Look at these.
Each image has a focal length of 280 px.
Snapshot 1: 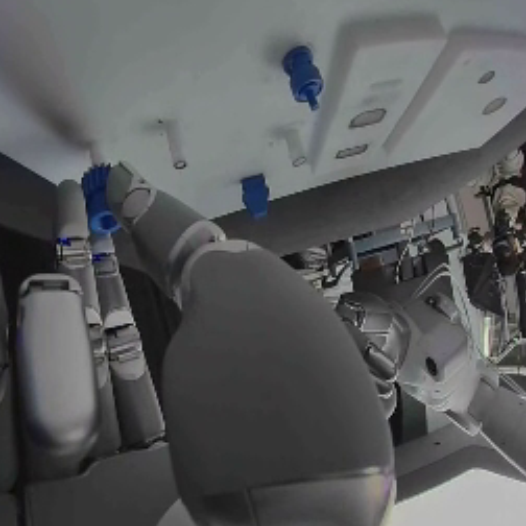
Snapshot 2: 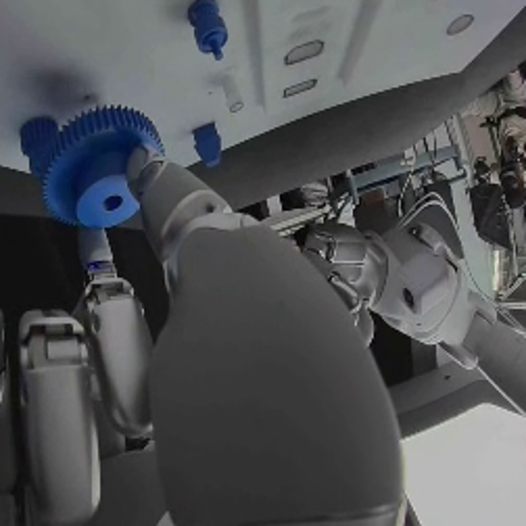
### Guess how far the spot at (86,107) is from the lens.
12.2 cm

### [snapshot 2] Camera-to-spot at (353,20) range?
14.0 cm

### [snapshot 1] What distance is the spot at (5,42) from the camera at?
5.2 cm

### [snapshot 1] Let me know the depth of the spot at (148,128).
12.5 cm

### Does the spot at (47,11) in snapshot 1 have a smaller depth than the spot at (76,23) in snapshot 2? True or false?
True

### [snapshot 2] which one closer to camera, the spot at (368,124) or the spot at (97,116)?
The spot at (97,116)

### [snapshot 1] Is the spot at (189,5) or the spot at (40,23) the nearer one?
The spot at (40,23)

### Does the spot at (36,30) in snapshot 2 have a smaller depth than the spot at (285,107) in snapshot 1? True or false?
True

